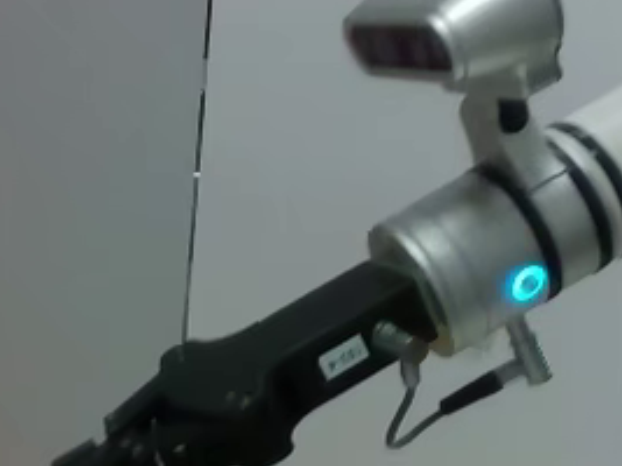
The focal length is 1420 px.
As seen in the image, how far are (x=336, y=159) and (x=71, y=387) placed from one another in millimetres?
240

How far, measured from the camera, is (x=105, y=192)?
2.891 feet

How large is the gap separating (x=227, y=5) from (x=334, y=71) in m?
0.090

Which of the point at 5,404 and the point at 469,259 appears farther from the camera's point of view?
the point at 5,404

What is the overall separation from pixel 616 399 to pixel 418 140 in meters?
0.209

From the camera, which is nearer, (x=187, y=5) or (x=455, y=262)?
(x=455, y=262)

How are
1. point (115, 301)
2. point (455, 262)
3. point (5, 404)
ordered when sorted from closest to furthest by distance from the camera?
point (455, 262)
point (5, 404)
point (115, 301)

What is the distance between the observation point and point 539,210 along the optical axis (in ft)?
1.662

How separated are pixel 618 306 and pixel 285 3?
0.300 meters

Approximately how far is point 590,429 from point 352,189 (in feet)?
0.720

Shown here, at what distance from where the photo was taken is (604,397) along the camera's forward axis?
896mm

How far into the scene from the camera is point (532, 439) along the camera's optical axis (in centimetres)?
90.6

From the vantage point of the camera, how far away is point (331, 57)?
96.1 centimetres

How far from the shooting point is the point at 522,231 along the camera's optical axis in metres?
0.507

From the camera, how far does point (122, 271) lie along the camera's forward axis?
90.0cm

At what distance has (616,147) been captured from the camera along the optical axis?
0.519m

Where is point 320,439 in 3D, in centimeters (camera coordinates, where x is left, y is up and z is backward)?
(-0.7, -13.8, -94.4)

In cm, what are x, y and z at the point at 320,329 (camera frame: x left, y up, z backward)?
(-0.3, -3.4, -49.2)

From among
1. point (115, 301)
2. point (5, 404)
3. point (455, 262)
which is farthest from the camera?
point (115, 301)

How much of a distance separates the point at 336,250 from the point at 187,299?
0.110 m

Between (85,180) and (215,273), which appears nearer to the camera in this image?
(85,180)

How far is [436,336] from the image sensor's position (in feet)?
1.674

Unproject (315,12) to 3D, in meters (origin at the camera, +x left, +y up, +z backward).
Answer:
(-0.003, 0.147, -0.968)
